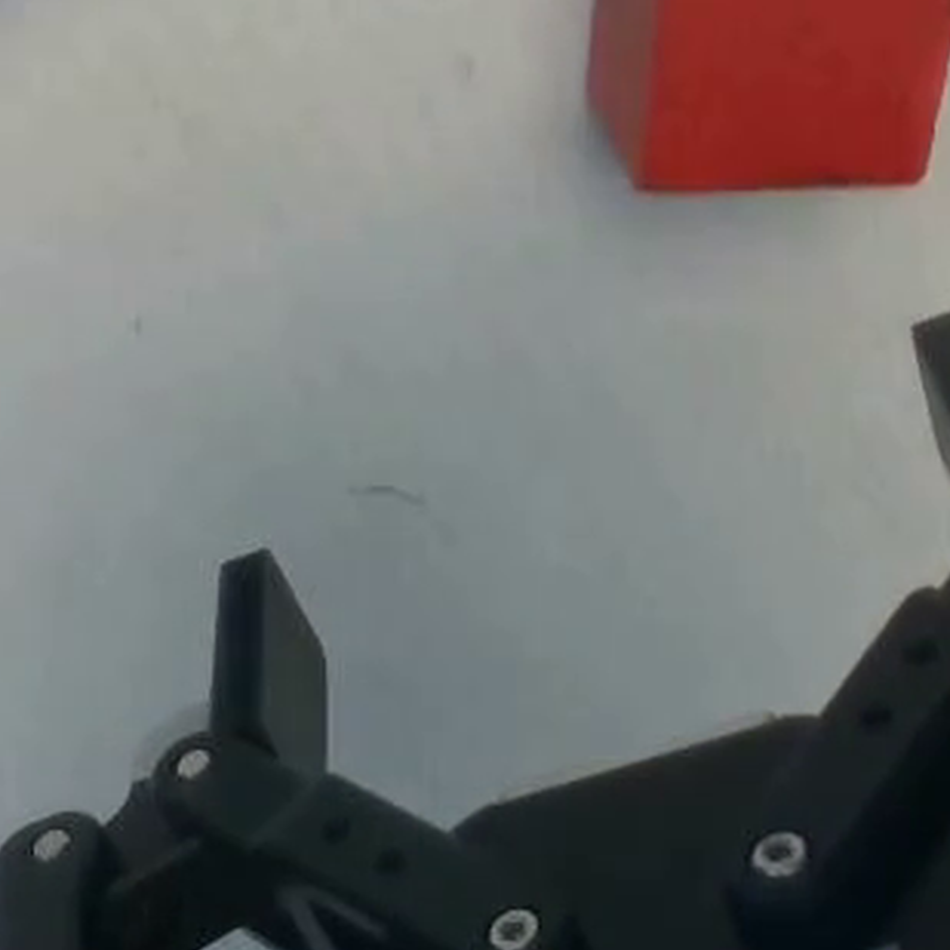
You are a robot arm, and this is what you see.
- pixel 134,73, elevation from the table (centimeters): 0.0
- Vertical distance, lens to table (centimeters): 34.4
